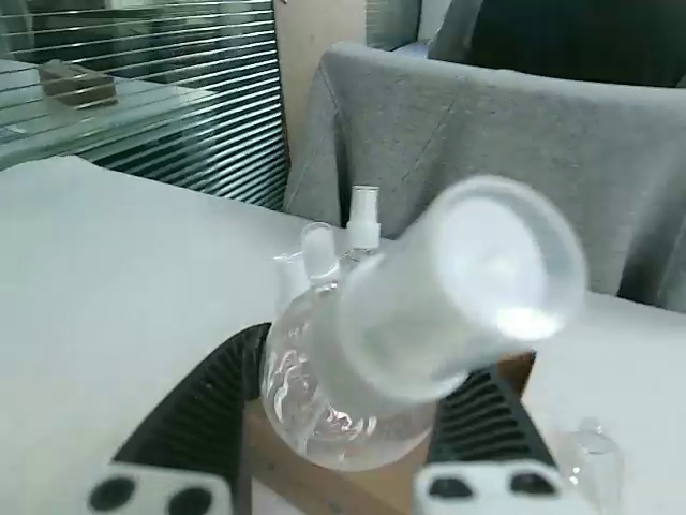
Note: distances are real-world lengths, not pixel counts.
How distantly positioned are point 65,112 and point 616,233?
0.914 meters

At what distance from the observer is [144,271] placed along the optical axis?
0.513m

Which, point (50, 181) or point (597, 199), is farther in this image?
point (50, 181)

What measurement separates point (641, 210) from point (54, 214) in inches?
26.32

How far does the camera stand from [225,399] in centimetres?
9.7

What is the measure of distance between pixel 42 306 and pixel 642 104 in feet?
1.896

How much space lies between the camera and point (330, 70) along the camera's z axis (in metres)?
0.533

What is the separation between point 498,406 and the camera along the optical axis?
0.093 meters

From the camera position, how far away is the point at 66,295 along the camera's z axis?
473 mm

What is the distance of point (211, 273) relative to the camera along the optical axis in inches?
20.45

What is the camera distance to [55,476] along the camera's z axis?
321 millimetres

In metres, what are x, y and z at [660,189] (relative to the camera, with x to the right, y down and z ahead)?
(0.289, -0.064, 0.454)

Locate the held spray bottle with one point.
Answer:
[312, 376]

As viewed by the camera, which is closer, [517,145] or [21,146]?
[517,145]

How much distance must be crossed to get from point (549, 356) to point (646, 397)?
0.248ft

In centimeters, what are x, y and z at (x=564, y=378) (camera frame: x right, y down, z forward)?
(17.2, 9.7, 39.3)

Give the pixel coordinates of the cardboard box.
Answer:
(312, 471)

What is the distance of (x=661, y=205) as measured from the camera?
46.2 cm
